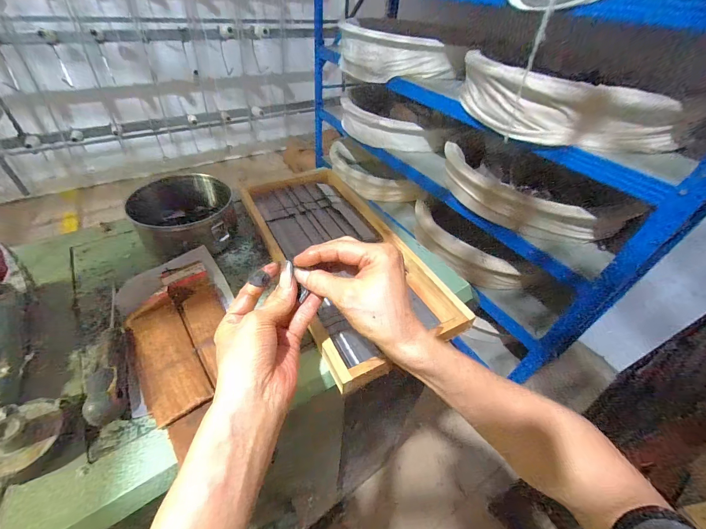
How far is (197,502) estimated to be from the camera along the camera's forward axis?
0.196 m

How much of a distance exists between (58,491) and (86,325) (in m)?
0.179

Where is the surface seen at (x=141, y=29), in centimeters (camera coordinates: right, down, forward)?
(-142.9, -159.4, 206.4)

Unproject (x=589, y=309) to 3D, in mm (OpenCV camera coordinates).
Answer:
(893, 169, 1153)

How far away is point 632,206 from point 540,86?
0.492 meters

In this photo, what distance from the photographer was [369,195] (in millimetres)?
1867

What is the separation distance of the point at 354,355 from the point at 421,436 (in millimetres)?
1316

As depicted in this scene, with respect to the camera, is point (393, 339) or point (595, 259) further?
point (595, 259)

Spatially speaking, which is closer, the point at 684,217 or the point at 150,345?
the point at 150,345

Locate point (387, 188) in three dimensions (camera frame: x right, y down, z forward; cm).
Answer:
(20.4, -44.8, 179.6)

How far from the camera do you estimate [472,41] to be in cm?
122.3

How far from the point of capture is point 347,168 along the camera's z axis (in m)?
1.912

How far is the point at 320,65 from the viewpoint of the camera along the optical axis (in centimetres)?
209.6

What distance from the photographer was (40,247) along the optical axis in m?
0.473

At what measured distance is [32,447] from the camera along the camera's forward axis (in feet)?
0.881

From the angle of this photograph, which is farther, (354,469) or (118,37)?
(118,37)

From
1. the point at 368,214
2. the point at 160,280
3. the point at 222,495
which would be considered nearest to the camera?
the point at 222,495

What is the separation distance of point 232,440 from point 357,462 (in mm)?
1362

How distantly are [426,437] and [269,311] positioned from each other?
1444 mm

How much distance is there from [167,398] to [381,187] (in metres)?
1.654

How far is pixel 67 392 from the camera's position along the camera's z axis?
1.080ft

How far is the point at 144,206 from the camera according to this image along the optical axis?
0.460 m

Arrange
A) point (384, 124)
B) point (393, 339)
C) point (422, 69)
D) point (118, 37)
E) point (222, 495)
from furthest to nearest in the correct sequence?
point (118, 37)
point (384, 124)
point (422, 69)
point (393, 339)
point (222, 495)
